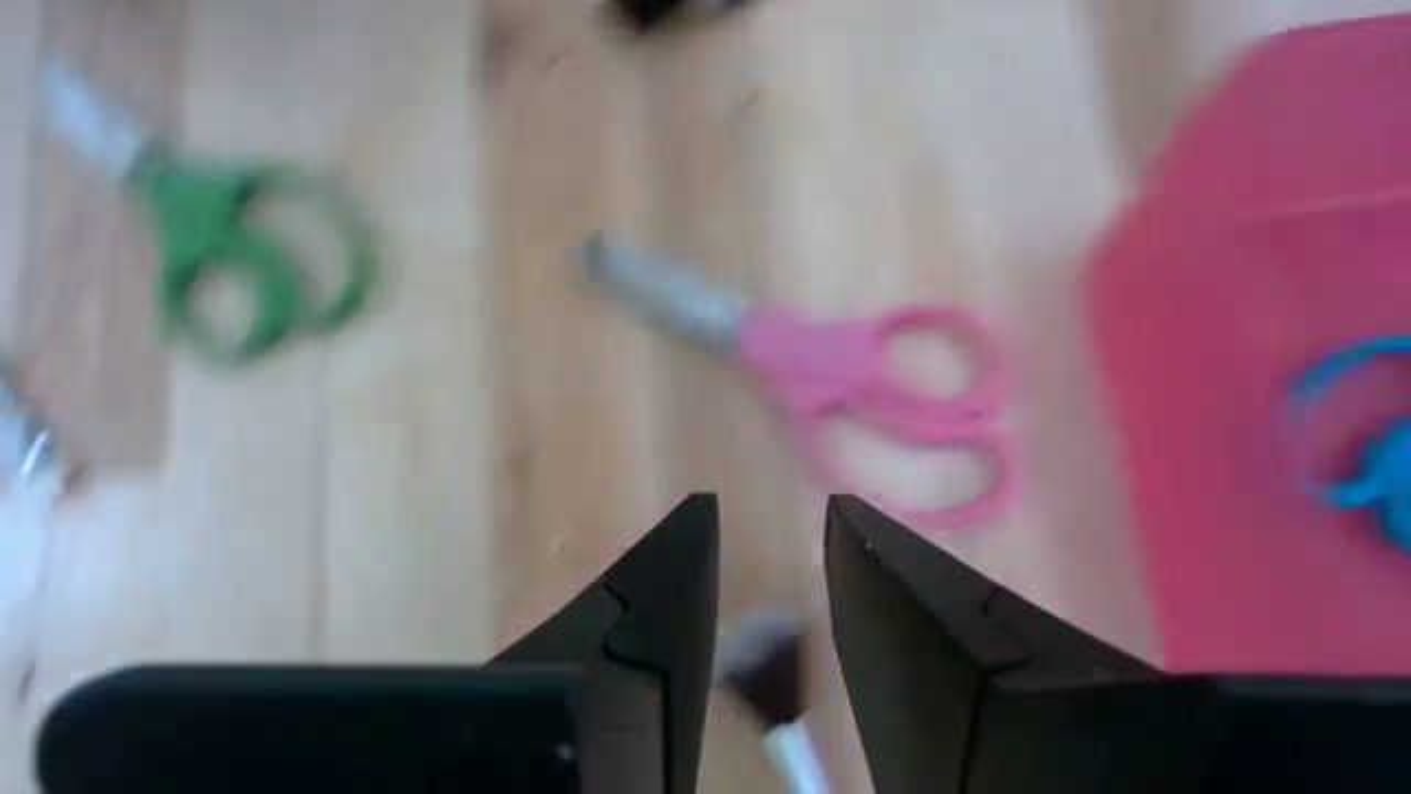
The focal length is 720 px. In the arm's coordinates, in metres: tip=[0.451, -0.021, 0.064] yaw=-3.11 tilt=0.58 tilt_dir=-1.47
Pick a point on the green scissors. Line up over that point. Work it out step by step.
Green scissors: at (199, 197)
Going straight down, the gripper lands at: (762, 538)
Gap right in the image ~ -0.157 m
Gap up in the image ~ 0.095 m
Image right, in the arm's axes = (cos(yaw), sin(yaw)) = (cos(-3.11), sin(-3.11)) = (-1.000, -0.032)
Image up, in the arm's axes = (-sin(yaw), cos(yaw)) = (0.032, -1.000)
Move = gap right * image right + gap up * image up = -0.157 * (-1.000, -0.032) + 0.095 * (0.032, -1.000) = (0.160, -0.090) m
New position = tip + move = (0.451, -0.021) + (0.160, -0.090) = (0.611, -0.111) m
Length of the move = sqrt(0.160**2 + (-0.090)**2) = 0.184 m
Lined up to begin with (within 0.02 m)? 0.184 >= 0.02, so no
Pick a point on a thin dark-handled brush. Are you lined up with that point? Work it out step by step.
Thin dark-handled brush: at (761, 649)
Going straight down, the gripper lands at: (762, 538)
Gap right in the image ~ -0.001 m
Gap up in the image ~ -0.025 m
Image right, in the arm's axes = (cos(yaw), sin(yaw)) = (cos(-3.11), sin(-3.11)) = (-1.000, -0.032)
Image up, in the arm's axes = (-sin(yaw), cos(yaw)) = (0.032, -1.000)
Move = gap right * image right + gap up * image up = -0.001 * (-1.000, -0.032) + (-0.025) * (0.032, -1.000) = (0.000, 0.025) m
New position = tip + move = (0.451, -0.021) + (0.000, 0.025) = (0.451, 0.004) m
Length of the move = sqrt(0.000**2 + 0.025**2) = 0.025 m
Lined up (within 0.02 m)? 0.025 >= 0.02, so no
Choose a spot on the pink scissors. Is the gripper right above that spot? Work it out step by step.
Pink scissors: at (816, 360)
Going straight down, the gripper lands at: (762, 538)
Gap right in the image ~ 0.014 m
Gap up in the image ~ 0.044 m
Image right, in the arm's axes = (cos(yaw), sin(yaw)) = (cos(-3.11), sin(-3.11)) = (-1.000, -0.032)
Image up, in the arm's axes = (-sin(yaw), cos(yaw)) = (0.032, -1.000)
Move = gap right * image right + gap up * image up = 0.014 * (-1.000, -0.032) + 0.044 * (0.032, -1.000) = (-0.013, -0.044) m
New position = tip + move = (0.451, -0.021) + (-0.013, -0.044) = (0.438, -0.065) m
Length of the move = sqrt((-0.013)**2 + (-0.044)**2) = 0.046 m
Lined up (within 0.02 m)? 0.046 >= 0.02, so no
